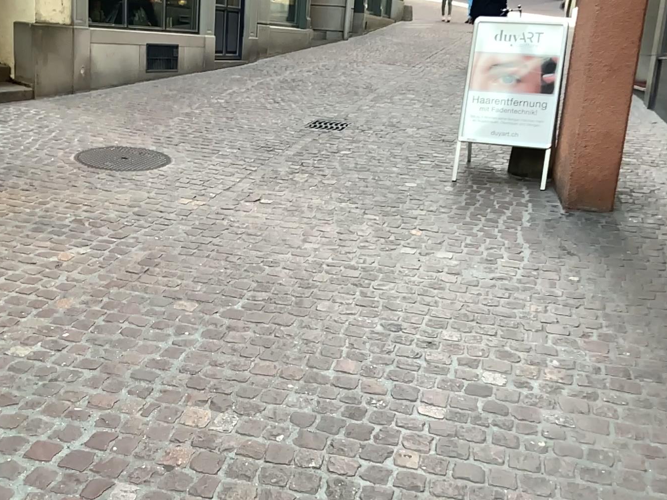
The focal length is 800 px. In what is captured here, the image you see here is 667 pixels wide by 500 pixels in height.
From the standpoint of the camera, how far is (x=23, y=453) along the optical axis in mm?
2396

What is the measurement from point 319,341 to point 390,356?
0.97 feet

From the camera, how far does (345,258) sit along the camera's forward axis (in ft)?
13.5

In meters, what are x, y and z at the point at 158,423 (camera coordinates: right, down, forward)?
(-0.57, 0.57, 2.60)

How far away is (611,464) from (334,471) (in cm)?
86

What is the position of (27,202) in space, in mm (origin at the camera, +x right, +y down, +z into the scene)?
(-1863, -287, 4722)

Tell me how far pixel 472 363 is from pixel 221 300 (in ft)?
3.76

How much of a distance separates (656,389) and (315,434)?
129cm

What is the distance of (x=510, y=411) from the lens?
2806 millimetres

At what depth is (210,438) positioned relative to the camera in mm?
2538

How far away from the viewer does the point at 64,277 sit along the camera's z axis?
12.2 feet

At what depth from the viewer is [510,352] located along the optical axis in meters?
3.24

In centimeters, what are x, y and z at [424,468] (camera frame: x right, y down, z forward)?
(27, 66, 247)

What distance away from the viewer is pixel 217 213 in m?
4.74

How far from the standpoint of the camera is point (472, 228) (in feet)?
15.4

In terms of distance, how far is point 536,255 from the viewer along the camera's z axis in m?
4.31
